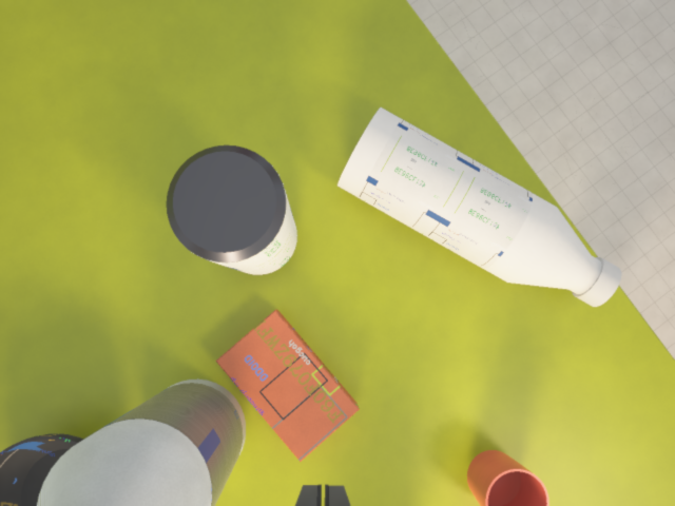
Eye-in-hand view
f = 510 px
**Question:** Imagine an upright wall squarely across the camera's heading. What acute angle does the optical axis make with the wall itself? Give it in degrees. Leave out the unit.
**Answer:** 5

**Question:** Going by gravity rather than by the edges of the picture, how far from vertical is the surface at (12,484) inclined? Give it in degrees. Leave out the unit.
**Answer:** 43

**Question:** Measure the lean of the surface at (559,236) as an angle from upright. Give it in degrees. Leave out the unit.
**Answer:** 64

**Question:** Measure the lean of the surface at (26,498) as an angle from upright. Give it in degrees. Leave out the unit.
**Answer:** 89

